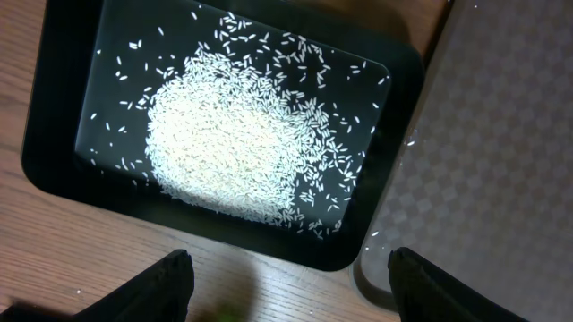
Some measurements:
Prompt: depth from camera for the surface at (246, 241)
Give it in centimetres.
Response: 25 centimetres

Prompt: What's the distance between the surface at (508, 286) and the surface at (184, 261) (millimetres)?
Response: 332 millimetres

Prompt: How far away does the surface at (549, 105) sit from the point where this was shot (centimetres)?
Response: 26 centimetres

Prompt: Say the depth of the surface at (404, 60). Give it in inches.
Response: 9 inches

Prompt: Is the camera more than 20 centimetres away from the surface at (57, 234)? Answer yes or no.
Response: Yes

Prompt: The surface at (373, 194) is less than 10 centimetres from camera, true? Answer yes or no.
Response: No

